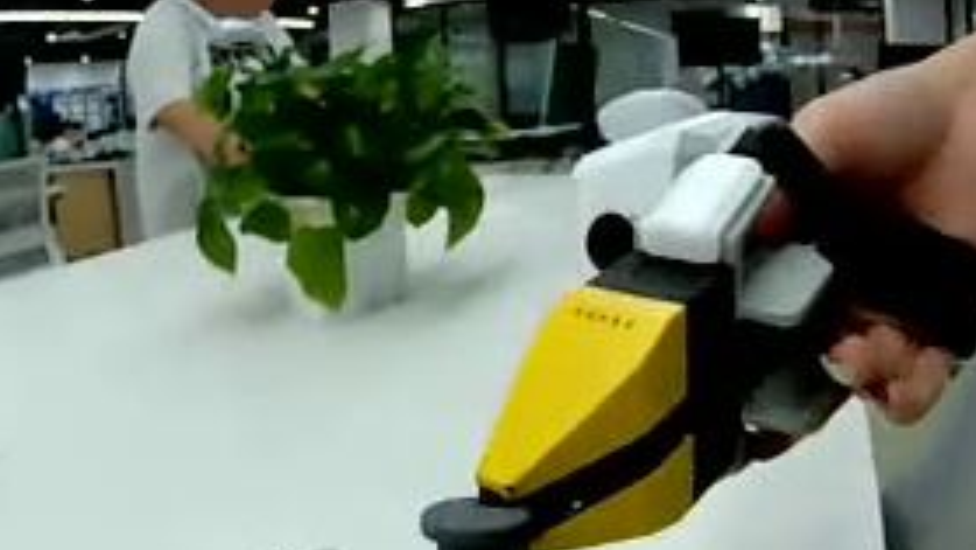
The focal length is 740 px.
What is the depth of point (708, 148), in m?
0.215
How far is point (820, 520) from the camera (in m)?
0.344
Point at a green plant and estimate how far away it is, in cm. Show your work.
Location: (362, 134)
Endpoints: (209, 194), (465, 160)
Size in the image = √((465 − 209)² + (194 − 160)²) = 258 px
Real size ≈ 27.1 cm
Distance from the camera = focal length × real size / size in the image = 740 × 27.1 / 258 = 77.7 cm
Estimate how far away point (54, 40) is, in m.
5.271
